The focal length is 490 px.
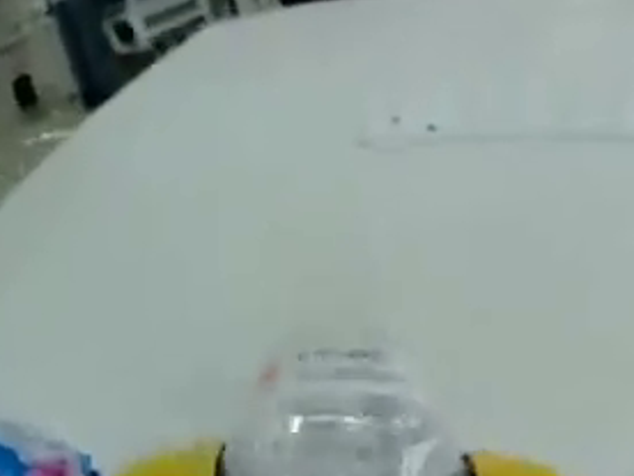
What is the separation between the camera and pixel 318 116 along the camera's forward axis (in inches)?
18.27

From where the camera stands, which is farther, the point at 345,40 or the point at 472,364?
the point at 345,40

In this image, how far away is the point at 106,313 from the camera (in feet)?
1.01

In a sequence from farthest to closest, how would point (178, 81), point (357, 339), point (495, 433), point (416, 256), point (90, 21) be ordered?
point (90, 21) > point (178, 81) > point (416, 256) > point (357, 339) > point (495, 433)

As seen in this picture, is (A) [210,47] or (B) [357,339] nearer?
(B) [357,339]

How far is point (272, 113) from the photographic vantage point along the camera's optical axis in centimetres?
49.7

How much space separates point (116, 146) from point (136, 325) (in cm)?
32.8

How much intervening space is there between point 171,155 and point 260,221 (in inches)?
7.26

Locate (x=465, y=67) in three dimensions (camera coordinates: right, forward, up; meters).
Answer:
(0.158, 0.488, 0.185)

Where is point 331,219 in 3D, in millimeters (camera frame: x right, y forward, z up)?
(10, 330, 12)

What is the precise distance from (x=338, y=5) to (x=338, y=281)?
73.7cm

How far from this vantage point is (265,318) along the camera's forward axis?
273 millimetres

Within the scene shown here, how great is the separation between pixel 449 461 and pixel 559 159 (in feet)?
0.99

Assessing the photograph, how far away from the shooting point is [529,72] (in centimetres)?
44.9

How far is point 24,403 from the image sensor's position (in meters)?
0.26

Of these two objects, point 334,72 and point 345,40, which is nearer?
point 334,72

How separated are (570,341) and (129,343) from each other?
25.0 cm

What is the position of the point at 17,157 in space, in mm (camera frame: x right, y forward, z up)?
(-2200, 3054, 584)

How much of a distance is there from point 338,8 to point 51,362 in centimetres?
77.4

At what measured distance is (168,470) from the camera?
92 mm

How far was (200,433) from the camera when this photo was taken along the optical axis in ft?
0.73

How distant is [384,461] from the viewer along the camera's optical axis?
80mm

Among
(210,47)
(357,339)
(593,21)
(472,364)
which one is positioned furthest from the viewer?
(210,47)
